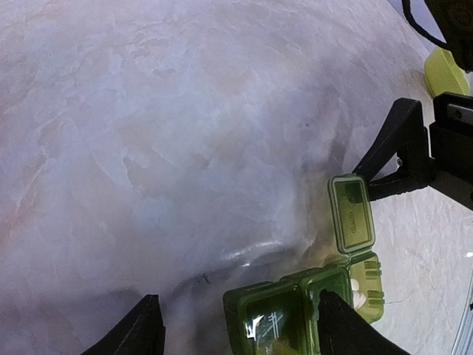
The horizontal and vertical correction to target the lid at column 350, row 205 is 6.0 centimeters right and 1.6 centimeters up.
In camera coordinates, the lid at column 350, row 205 has a depth of 13.1 centimeters.
